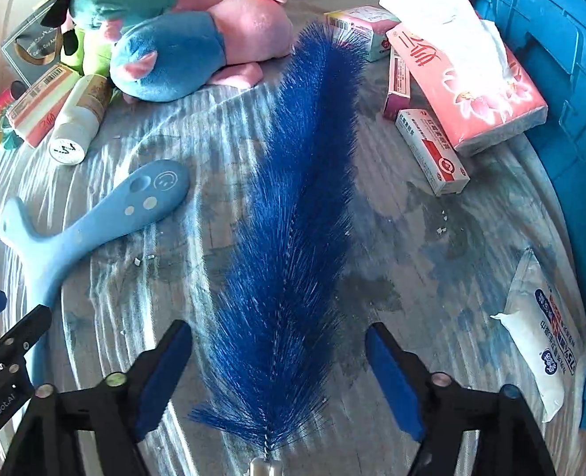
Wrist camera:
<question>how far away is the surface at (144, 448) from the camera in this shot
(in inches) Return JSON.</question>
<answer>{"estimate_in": 4.3}</answer>
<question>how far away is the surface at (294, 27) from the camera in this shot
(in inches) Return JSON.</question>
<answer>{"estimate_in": 10.9}</answer>
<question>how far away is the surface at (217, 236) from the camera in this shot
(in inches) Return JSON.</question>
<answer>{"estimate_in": 6.5}</answer>
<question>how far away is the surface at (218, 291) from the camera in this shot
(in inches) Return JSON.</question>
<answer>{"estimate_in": 5.9}</answer>
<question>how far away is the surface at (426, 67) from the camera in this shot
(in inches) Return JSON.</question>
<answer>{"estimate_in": 6.1}</answer>
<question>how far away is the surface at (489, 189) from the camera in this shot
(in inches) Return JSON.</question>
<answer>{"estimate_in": 6.8}</answer>
